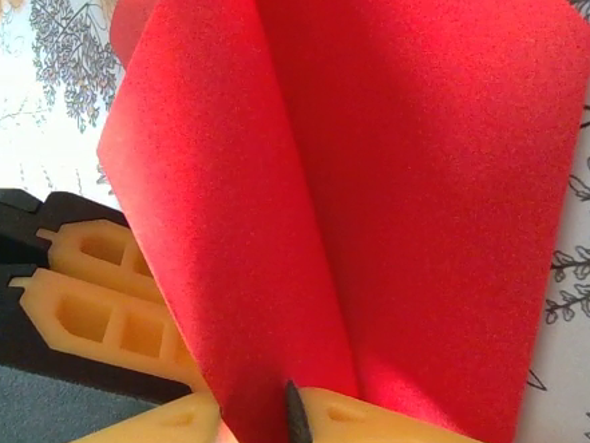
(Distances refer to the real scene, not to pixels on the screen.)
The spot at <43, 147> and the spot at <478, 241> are 0.206 m apart.
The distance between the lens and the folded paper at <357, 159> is 0.100 m.
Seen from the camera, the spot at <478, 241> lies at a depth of 0.088 m.
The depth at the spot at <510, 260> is 0.086 m.
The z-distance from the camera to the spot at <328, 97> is 0.101 m.
